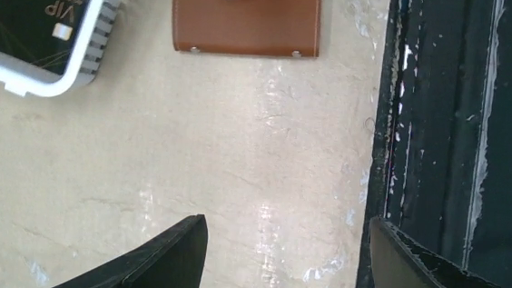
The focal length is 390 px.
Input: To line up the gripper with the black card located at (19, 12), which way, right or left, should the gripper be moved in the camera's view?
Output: left
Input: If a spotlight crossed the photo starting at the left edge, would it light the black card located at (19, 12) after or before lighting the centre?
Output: before
